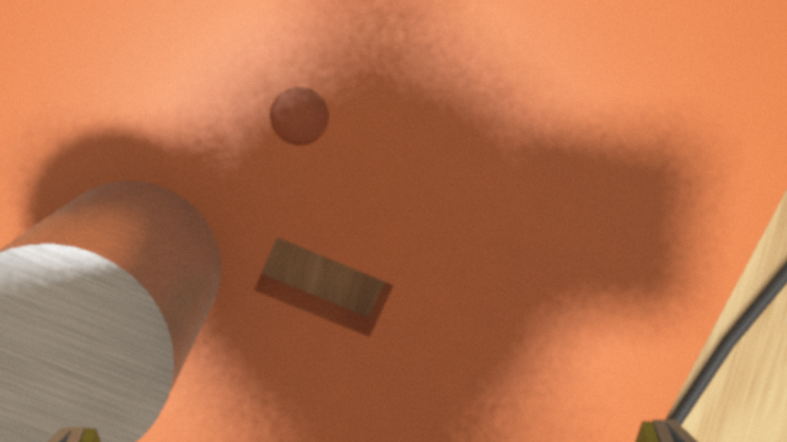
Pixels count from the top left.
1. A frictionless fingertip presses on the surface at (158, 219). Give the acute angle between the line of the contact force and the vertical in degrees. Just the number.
90
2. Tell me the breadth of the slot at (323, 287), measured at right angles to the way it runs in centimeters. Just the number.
1.5
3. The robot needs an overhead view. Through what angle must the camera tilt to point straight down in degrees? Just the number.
15
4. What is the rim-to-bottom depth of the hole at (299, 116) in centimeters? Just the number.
0.7
